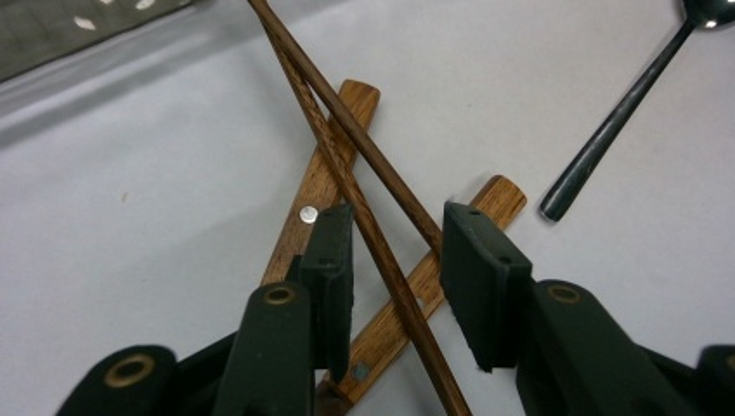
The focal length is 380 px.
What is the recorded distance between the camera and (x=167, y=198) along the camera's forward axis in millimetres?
140

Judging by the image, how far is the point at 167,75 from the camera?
15.3cm

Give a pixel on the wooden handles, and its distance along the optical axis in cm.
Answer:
(352, 97), 14.9 cm

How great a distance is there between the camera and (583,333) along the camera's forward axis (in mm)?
58

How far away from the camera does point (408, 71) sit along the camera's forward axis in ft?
0.54

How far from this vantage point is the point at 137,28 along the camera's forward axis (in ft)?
0.51

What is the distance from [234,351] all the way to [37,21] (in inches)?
5.89

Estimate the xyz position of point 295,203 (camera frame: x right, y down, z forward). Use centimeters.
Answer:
(-2.3, -0.2, 12.0)

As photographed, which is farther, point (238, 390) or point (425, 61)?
point (425, 61)

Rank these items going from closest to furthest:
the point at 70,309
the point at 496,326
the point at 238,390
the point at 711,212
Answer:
the point at 238,390, the point at 496,326, the point at 70,309, the point at 711,212

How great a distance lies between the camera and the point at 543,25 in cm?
17.9

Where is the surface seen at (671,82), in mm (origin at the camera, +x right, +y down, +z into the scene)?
(144, -60, 176)

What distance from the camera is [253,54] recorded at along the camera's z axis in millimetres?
160

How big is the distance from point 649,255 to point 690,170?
47 mm

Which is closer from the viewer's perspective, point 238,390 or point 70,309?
point 238,390

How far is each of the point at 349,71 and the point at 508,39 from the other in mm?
78

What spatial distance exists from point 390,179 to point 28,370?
134mm

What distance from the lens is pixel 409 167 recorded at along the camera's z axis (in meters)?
0.15
